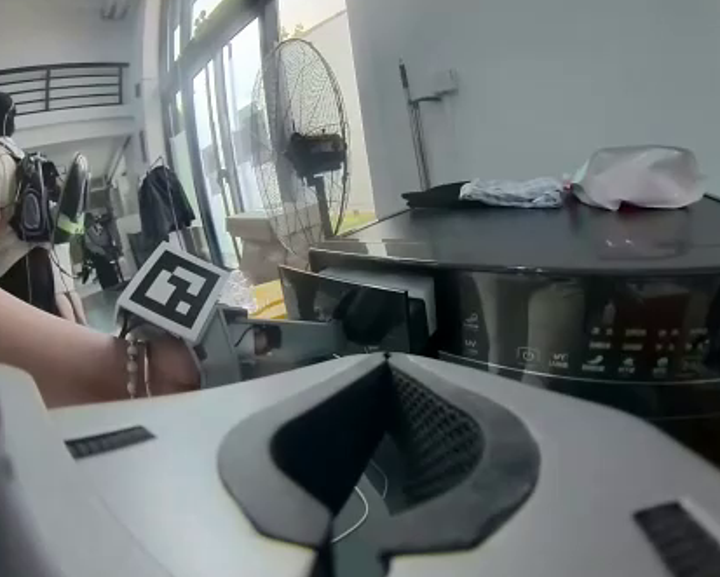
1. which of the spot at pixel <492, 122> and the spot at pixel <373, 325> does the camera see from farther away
The spot at pixel <492, 122>
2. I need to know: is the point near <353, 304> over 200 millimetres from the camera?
Yep
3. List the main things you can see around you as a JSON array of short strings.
["standing fan", "black appliance", "square black-and-white marker", "person's arm", "beaded bracelet", "backpack", "hanging dark jacket", "windows", "railing", "folded cloth", "gripper"]
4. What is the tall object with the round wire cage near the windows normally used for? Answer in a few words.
Blowing air to cool people
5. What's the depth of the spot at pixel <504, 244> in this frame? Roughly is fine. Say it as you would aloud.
Two hundred thirty millimetres
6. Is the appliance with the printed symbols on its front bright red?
No, the appliance with the printed symbols is black.
